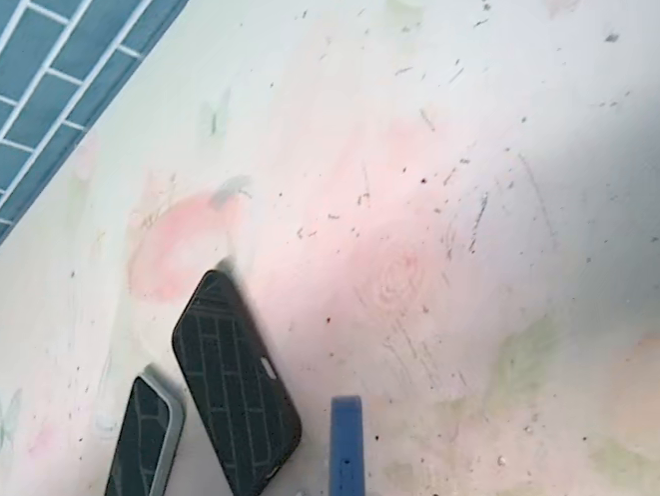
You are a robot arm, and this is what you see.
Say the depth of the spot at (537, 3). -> It's about 14.1 inches away.
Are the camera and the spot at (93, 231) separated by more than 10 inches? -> Yes.
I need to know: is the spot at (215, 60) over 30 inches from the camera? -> No.
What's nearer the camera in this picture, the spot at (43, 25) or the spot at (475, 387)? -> Going with the spot at (475, 387).
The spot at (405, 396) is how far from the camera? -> Roughly 14.1 inches from the viewpoint.
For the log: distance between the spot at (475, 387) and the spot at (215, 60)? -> Straight line: 13.7 inches.
